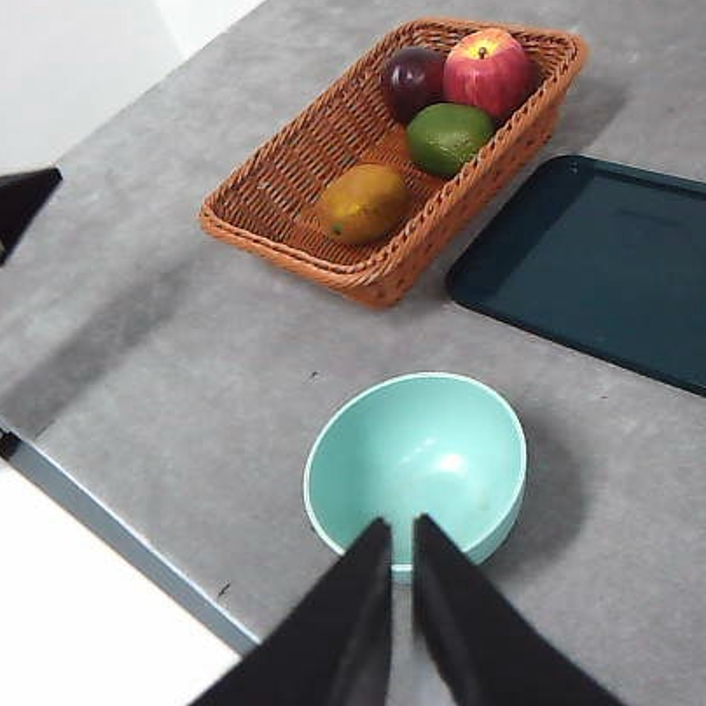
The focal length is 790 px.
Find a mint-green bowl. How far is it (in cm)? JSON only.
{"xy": [425, 442], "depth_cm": 46.1}
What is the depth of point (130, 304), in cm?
65.6
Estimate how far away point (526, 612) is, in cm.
40.1
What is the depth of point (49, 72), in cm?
143.2
